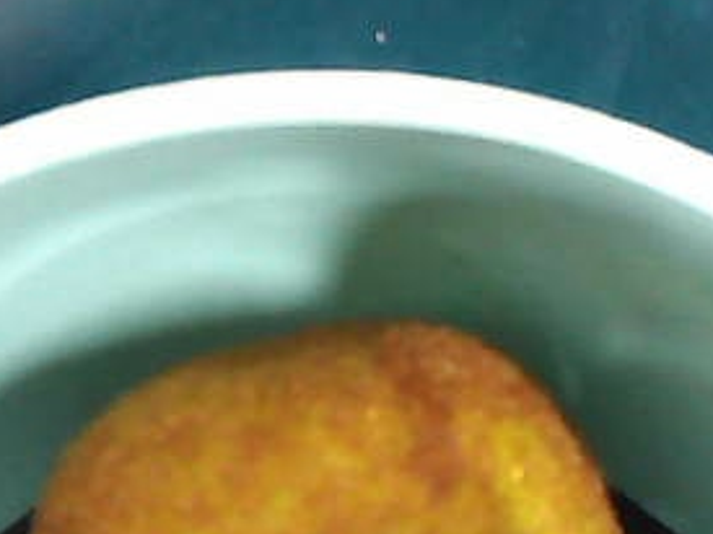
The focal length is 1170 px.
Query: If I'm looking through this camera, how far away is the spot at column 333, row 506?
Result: 9.6 centimetres.
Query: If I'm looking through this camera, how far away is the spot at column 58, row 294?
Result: 10.8 centimetres.
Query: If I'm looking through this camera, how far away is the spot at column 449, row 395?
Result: 10.1 centimetres.
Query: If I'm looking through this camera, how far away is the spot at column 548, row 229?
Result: 10.2 centimetres.
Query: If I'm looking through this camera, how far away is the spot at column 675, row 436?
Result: 12.0 centimetres.
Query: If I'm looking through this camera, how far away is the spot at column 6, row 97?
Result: 13.6 centimetres.
